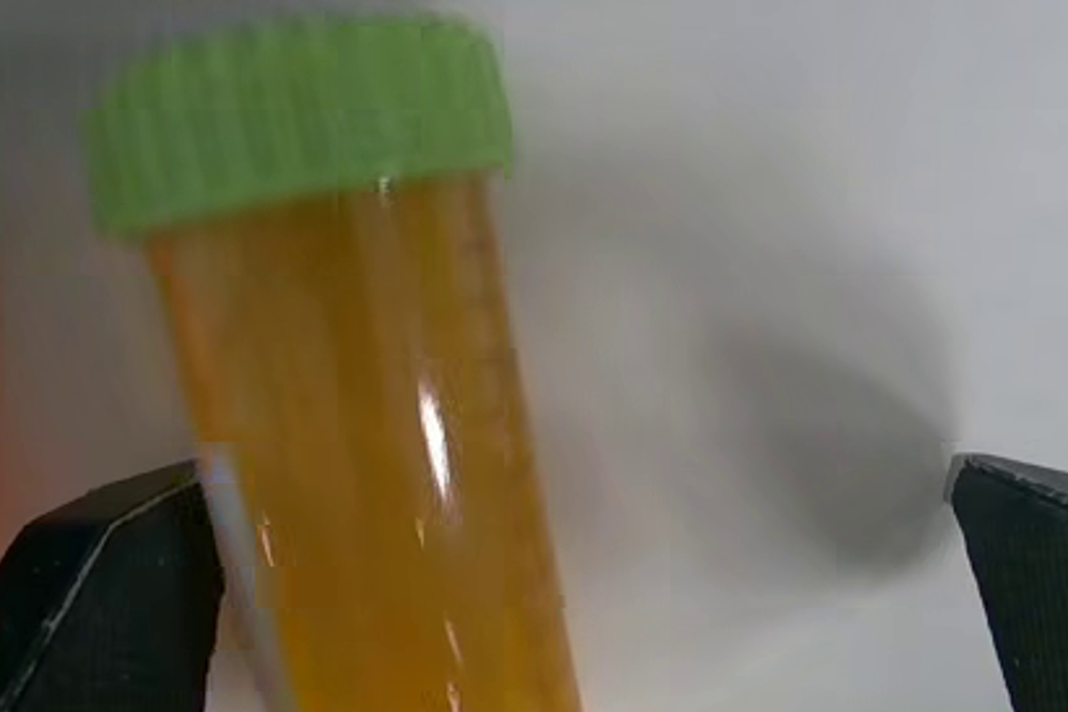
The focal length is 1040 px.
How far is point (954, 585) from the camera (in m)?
0.105
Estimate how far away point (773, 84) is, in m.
0.099
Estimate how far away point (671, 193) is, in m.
0.100
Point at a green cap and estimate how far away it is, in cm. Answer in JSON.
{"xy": [229, 120], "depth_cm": 7.7}
